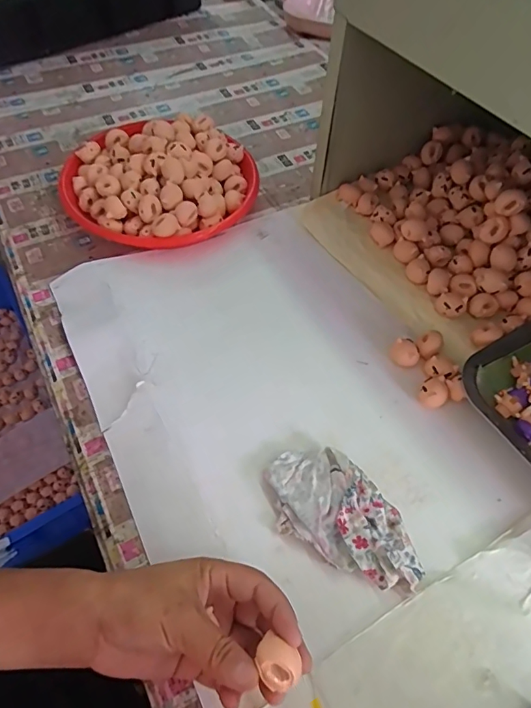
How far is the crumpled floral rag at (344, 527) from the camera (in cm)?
37.0
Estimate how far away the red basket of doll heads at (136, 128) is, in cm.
57.0
